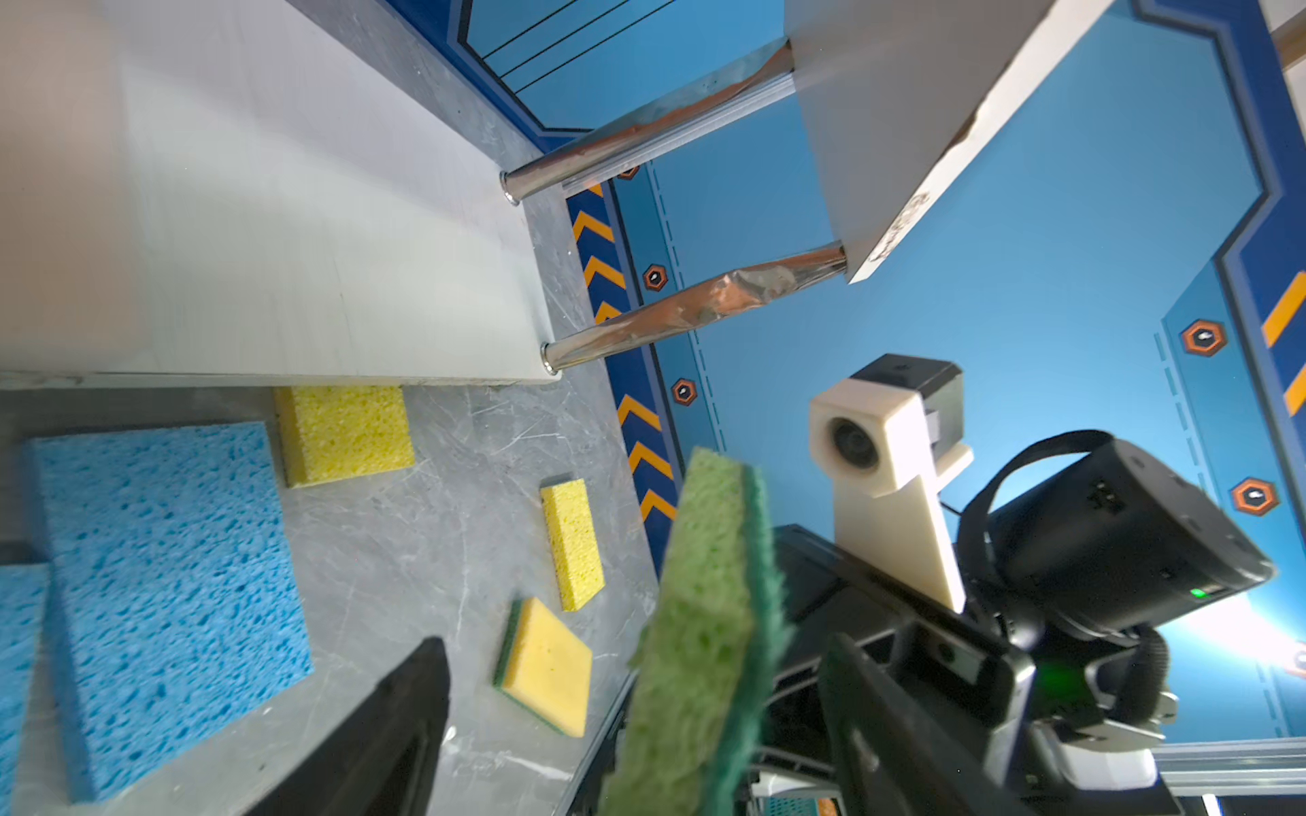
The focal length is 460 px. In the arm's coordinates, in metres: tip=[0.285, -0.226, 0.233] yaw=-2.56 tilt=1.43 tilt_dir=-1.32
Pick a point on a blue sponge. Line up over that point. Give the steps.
Blue sponge: pixel (179, 638)
Where the gripper would land: (161, 731)
Gap right in the image ~ 0.012 m
Gap up in the image ~ 0.035 m
Image right, in the arm's axes = (cos(yaw), sin(yaw)) = (cos(-2.56), sin(-2.56)) = (-0.836, -0.549)
Image up, in the arm's axes = (-sin(yaw), cos(yaw)) = (0.549, -0.836)
Move = gap right * image right + gap up * image up = 0.012 * (-0.836, -0.549) + 0.035 * (0.549, -0.836) = (0.009, -0.036) m
Target = tip + move = (0.285, -0.226) + (0.009, -0.036) = (0.294, -0.262) m
Length of the move = sqrt(0.009**2 + (-0.036)**2) = 0.037 m
Lined up to begin with (within 0.02 m)? 0.037 >= 0.02, so no
